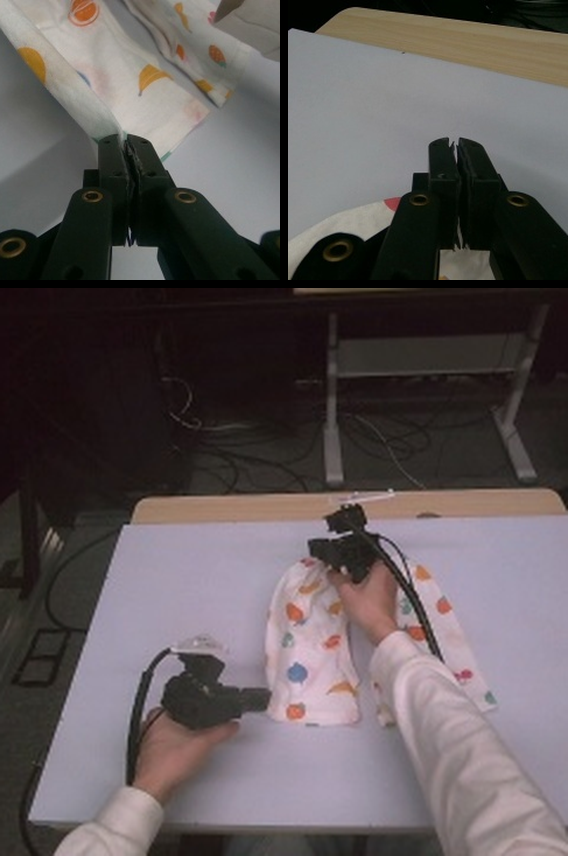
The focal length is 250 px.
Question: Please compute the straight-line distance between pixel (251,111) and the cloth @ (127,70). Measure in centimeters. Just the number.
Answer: 13.6

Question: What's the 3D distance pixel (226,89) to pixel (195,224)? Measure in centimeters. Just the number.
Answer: 19.8

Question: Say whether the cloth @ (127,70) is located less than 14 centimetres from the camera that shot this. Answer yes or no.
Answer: no

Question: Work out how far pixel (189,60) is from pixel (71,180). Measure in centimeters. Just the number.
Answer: 15.6

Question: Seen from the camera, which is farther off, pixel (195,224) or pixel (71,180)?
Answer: pixel (71,180)

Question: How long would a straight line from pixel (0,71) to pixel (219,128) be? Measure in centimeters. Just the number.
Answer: 17.2

